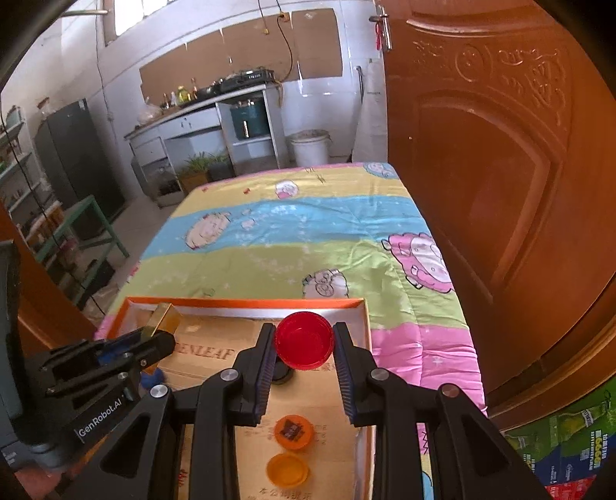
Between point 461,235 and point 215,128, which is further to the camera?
point 215,128

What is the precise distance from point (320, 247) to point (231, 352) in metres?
0.172

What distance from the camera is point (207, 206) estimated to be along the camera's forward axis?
17.89 inches

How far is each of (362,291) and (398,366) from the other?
0.302 feet

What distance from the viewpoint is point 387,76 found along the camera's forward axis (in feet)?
1.919

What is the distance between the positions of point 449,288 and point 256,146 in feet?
5.598

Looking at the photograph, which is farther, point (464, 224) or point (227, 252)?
point (464, 224)

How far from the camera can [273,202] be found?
1.338 ft

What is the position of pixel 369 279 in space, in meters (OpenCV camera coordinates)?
(0.071, 0.012, 0.256)

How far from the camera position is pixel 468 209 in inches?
18.66

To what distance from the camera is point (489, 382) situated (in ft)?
1.470

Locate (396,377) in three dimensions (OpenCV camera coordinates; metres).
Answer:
(0.033, 0.040, 0.076)

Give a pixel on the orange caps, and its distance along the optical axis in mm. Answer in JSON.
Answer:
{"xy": [293, 432], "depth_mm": 146}

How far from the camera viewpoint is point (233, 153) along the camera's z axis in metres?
1.487

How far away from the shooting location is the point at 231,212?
41.2 centimetres

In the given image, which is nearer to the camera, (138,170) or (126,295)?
(126,295)

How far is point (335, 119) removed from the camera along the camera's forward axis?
5.347 feet

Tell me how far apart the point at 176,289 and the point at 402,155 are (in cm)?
79.8
